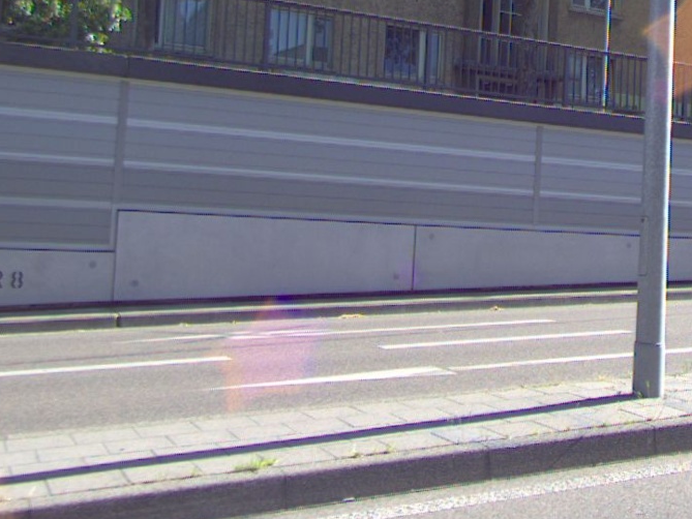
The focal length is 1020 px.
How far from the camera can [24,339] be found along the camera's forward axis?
11095mm

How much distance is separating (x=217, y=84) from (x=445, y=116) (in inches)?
129

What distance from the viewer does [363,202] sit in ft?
47.4

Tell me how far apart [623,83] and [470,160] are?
1885 centimetres

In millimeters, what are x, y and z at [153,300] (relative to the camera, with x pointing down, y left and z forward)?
(469, 2323, 13440)

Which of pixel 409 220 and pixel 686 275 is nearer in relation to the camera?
pixel 409 220

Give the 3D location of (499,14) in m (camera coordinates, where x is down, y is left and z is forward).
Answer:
(-7.79, -5.04, 33.05)

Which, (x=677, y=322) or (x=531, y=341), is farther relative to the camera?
(x=677, y=322)

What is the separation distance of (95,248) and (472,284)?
5151mm

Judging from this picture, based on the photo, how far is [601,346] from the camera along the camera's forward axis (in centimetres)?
921

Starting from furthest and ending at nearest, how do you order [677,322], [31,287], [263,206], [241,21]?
[241,21], [263,206], [31,287], [677,322]

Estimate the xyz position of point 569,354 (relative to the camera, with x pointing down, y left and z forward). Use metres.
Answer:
(0.81, -1.96, 8.84)

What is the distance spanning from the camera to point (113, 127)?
13.3m

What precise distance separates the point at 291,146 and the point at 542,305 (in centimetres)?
397

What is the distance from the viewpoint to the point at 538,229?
50.4ft

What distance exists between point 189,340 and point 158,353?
0.94 metres

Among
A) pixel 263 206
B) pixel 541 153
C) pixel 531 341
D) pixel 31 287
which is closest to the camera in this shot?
pixel 531 341

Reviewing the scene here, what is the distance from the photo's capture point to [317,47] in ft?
93.7

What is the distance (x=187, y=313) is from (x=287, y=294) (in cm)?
149

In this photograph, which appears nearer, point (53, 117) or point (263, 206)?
point (53, 117)

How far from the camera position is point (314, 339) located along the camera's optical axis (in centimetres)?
1057

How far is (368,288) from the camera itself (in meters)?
14.5

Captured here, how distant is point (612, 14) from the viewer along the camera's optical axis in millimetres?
31606
